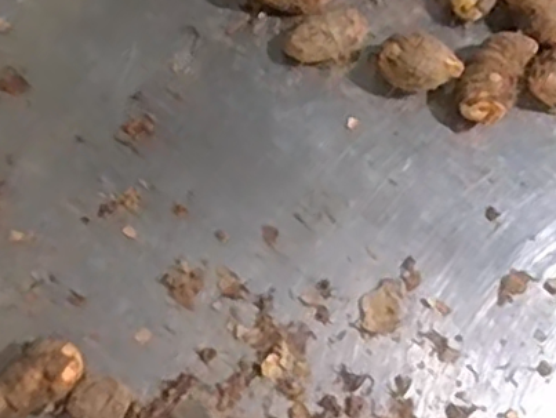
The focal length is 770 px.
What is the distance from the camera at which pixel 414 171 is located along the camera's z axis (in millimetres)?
587

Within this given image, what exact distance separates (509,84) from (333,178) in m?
0.146

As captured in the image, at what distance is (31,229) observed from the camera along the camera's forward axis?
1.867ft

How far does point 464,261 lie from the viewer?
56.5cm

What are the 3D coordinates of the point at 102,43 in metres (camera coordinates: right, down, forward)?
(-0.147, -0.139, 0.632)

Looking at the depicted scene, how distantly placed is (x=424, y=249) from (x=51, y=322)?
0.895 feet

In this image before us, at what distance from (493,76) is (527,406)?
0.232 meters

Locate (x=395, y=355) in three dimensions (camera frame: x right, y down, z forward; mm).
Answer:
(81, 100, 542)

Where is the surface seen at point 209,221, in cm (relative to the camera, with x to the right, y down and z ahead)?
(-5.2, 0.9, 57.4)

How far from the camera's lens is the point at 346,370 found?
53.8cm

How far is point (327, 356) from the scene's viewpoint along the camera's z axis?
0.542 m

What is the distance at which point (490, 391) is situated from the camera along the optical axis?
53.7 centimetres

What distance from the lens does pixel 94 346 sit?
541 mm

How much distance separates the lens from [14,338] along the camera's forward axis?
541mm

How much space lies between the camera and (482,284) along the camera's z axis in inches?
22.04

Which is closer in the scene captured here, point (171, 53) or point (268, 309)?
point (268, 309)

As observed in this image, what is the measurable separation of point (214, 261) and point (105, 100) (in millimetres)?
163

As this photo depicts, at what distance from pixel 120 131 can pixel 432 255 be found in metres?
0.256

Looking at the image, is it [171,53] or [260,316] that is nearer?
[260,316]

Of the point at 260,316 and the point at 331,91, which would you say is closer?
the point at 260,316

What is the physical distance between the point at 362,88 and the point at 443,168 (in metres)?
0.092
